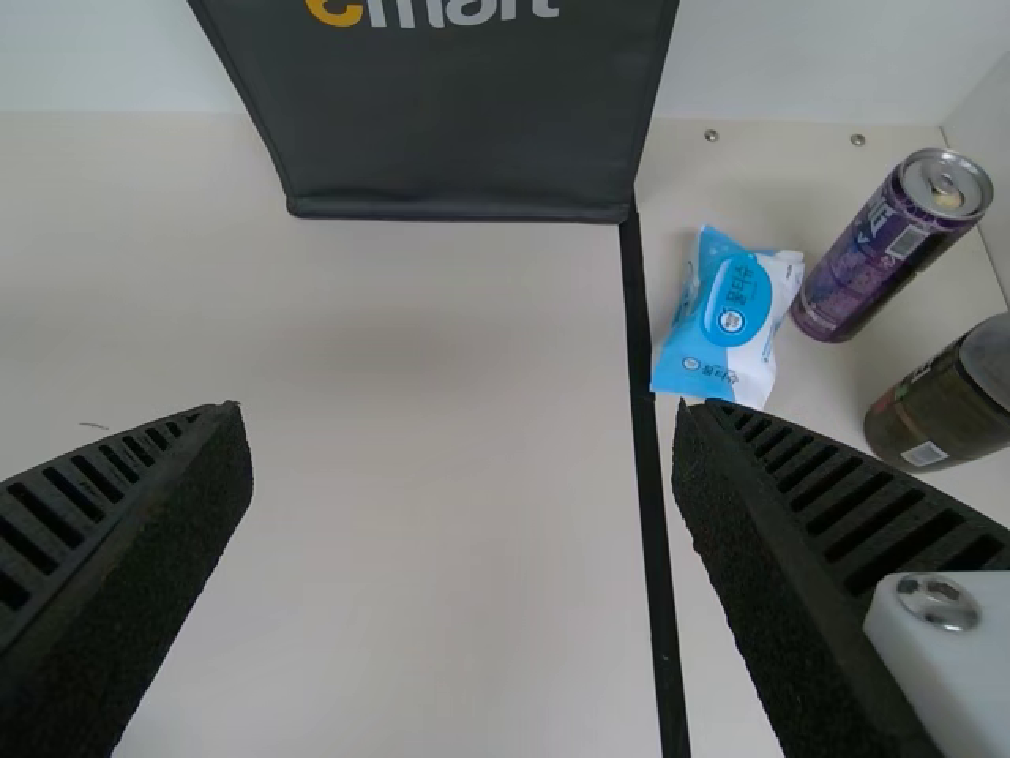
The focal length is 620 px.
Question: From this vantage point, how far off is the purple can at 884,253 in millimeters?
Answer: 408 millimetres.

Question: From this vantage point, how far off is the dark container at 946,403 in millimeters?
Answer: 379 millimetres.

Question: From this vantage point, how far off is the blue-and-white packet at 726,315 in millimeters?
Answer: 445 millimetres.

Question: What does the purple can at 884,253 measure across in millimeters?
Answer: 55 millimetres.

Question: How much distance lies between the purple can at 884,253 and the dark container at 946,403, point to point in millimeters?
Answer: 105 millimetres.

